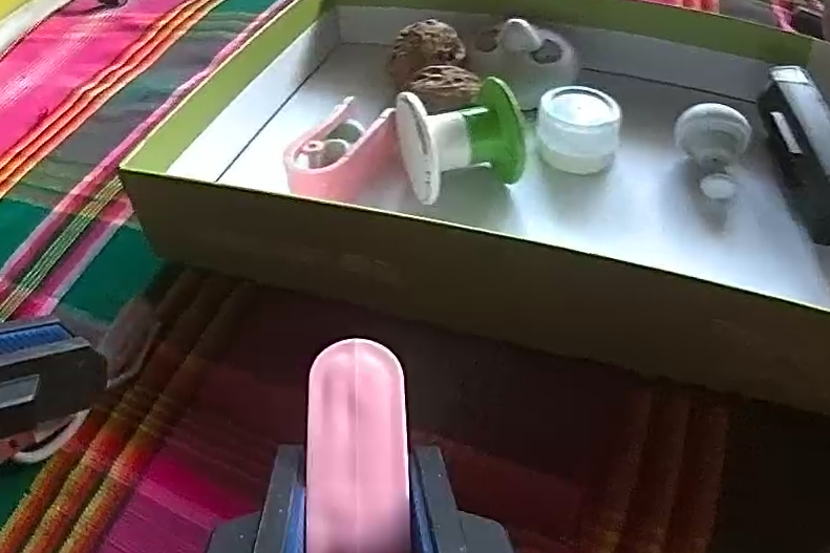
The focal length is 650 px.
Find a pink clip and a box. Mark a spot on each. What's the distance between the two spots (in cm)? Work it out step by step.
Pink clip: at (357, 388), depth ≈ 11.5 cm
Box: at (619, 266), depth ≈ 12.3 cm
Difference in the image plane ≈ 5.8 cm
Depth difference = 12.3 - 11.5 = 0.8 cm
Total distance = √(difference in the image plane² + depth difference²) = √(5.8² + 0.8²) = 5.9 cm
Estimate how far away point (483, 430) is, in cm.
14.5
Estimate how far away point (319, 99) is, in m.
0.244
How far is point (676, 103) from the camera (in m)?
0.215
